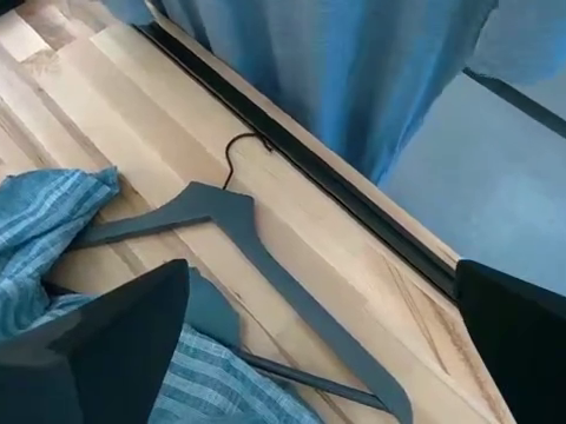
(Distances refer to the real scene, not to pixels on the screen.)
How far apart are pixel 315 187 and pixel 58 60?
387mm

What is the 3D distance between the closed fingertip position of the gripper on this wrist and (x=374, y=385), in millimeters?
245

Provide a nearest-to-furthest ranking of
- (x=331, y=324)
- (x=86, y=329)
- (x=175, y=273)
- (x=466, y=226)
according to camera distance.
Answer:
(x=86, y=329), (x=175, y=273), (x=331, y=324), (x=466, y=226)

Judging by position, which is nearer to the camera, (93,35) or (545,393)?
(545,393)

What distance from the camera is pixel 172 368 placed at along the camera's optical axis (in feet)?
0.963

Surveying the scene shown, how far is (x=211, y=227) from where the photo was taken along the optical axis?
40.1cm

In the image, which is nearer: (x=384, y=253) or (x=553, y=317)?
(x=553, y=317)

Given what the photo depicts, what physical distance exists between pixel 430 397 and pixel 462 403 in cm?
2.7

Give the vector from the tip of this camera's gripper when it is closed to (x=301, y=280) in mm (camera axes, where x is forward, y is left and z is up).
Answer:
(266, -6, -50)

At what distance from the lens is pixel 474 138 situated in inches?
54.30

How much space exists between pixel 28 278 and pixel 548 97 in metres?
1.731

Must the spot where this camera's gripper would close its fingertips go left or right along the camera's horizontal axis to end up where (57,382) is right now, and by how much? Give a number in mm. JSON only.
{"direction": "left", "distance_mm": 45}

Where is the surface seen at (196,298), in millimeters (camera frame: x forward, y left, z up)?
(356, 80, -81)

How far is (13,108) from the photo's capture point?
477mm

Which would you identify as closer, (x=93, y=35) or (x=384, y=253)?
(x=384, y=253)

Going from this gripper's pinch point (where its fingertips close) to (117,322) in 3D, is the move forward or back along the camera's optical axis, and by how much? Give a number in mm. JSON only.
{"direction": "back", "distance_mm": 39}

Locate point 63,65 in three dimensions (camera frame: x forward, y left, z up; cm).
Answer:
(50.2, 28.9, 19.3)

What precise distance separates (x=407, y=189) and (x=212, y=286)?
1.085 m

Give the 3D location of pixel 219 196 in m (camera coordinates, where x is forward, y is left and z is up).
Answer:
(0.410, 0.067, 0.017)

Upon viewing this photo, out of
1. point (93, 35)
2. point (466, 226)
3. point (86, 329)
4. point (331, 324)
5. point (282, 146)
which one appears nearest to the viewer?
point (86, 329)

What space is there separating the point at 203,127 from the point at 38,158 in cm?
19.5

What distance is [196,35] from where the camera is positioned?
1.610 feet

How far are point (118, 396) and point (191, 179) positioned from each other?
36.8 cm

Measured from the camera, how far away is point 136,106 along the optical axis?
0.470 meters

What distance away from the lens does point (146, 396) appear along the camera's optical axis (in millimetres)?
82

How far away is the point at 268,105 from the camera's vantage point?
1.478 feet

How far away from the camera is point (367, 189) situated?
0.399m
